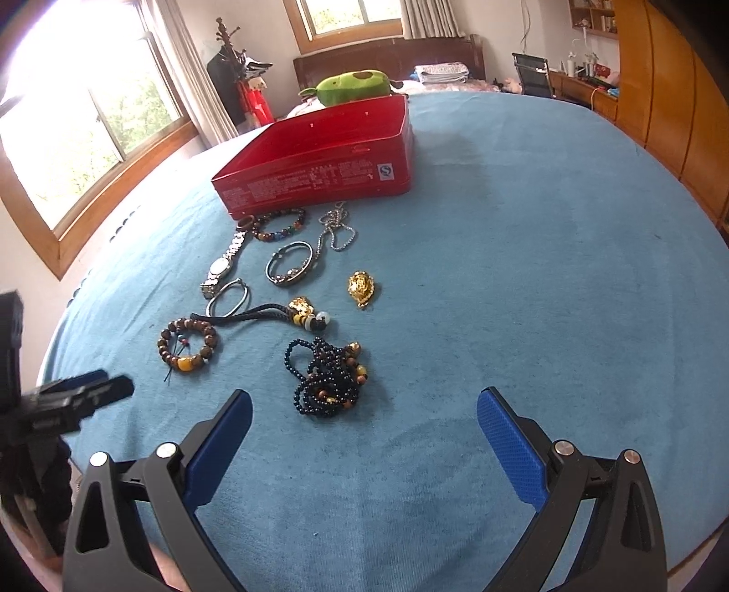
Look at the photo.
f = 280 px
<question>Report the depth value at the gold pendant. Answer in cm. Digits only.</question>
<answer>21.1</answer>
<question>Quick check: width of the gold pendant (cm)? Digits only.</question>
<answer>2.6</answer>
